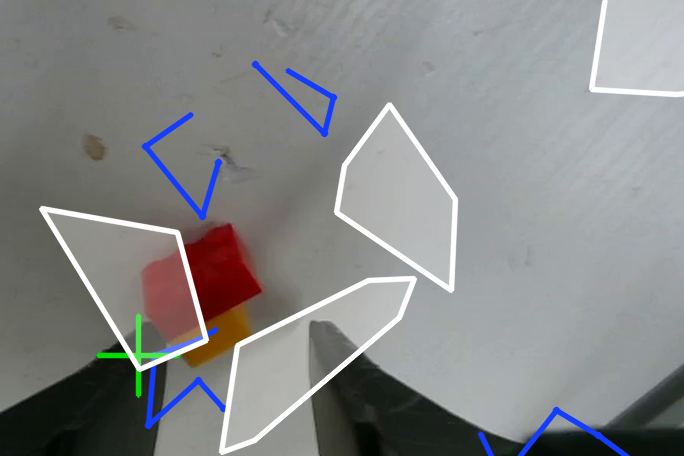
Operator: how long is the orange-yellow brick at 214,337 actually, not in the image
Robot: 0.7 in
